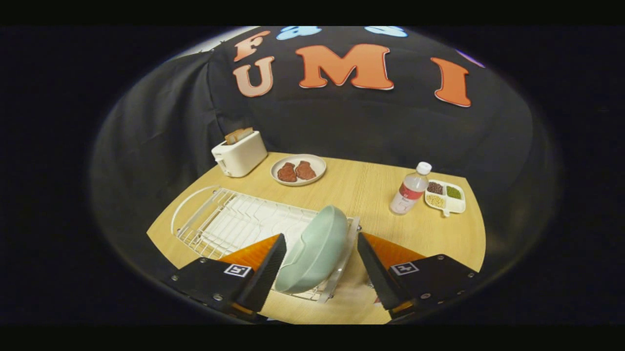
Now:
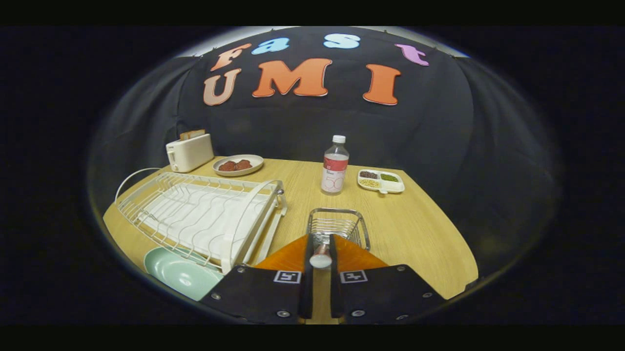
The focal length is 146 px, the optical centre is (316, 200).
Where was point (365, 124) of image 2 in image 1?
[435, 126]
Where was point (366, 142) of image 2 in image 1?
[437, 146]
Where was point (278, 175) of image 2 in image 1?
[344, 184]
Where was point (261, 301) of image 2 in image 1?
on the gripper
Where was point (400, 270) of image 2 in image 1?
on the gripper
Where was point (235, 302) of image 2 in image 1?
on the gripper
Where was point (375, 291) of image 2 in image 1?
on the gripper
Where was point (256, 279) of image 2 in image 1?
on the gripper
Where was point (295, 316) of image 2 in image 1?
on the gripper
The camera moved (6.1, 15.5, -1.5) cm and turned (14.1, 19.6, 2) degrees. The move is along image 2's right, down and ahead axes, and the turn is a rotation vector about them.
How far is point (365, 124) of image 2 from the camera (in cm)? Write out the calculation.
In image 1: (435, 126)
Lens distortion: too large to triangulate
Depth by eye ~ 54.9 cm
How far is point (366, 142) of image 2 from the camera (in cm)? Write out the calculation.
In image 1: (437, 146)
Lens distortion: too large to triangulate
Depth by eye ~ 58.7 cm
